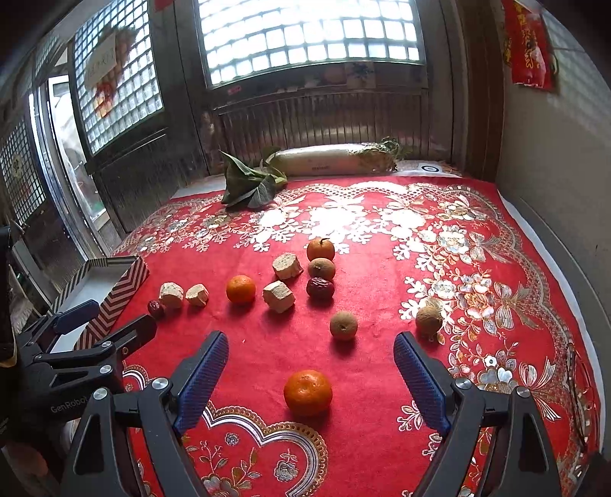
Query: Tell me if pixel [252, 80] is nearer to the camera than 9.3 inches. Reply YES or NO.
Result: NO
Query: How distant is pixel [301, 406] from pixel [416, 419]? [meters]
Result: About 0.085 meters apart.
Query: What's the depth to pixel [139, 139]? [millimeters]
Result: Somewhere near 647 millimeters.
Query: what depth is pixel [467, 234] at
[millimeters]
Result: Pixel [467, 234] sits about 278 millimeters away.
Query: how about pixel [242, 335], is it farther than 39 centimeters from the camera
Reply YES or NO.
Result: NO
